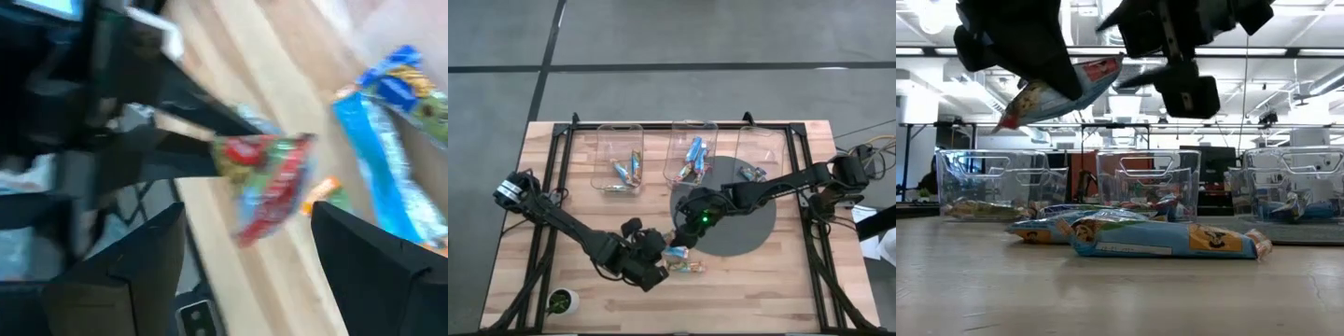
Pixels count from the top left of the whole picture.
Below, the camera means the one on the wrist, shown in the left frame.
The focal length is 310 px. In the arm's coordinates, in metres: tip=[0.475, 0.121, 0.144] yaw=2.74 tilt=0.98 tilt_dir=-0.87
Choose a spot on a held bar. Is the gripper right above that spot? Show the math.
Held bar: at (266, 182)
Spot straight below the gripper: (407, 200)
Gap right in the image ~ -0.005 m
Gap up in the image ~ 0.013 m
Image right, in the arm's axes = (cos(yaw), sin(yaw)) = (cos(2.74), sin(2.74)) = (-0.920, 0.391)
Image up, in the arm's axes = (-sin(yaw), cos(yaw)) = (-0.391, -0.920)
Move = gap right * image right + gap up * image up = -0.005 * (-0.920, 0.391) + 0.013 * (-0.391, -0.920) = (0.000, -0.014) m
Goal = tip + move = (0.475, 0.121) + (0.000, -0.014) = (0.475, 0.107) m
Length of the move = sqrt(0.000**2 + (-0.014)**2) = 0.014 m
Lined up (within 0.02 m)? 0.014 < 0.02, so yes
